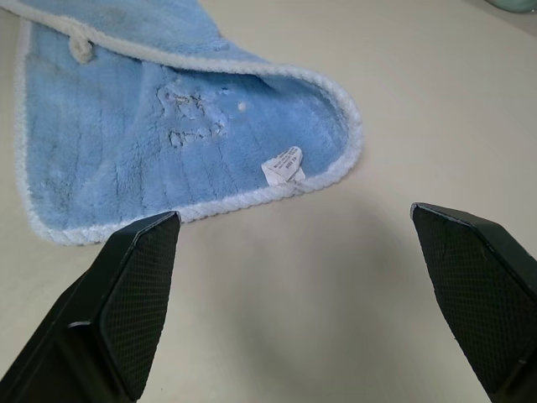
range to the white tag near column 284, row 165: 197 mm
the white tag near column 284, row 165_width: 25 mm
